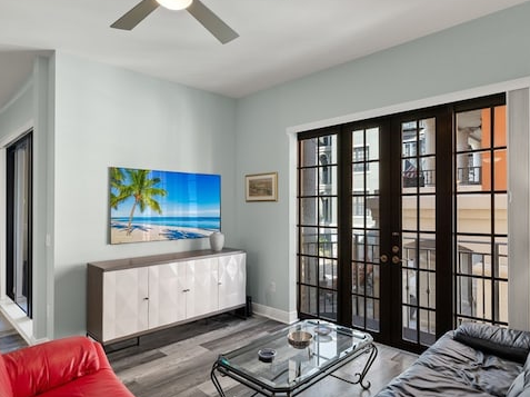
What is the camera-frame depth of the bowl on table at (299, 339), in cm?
250.6
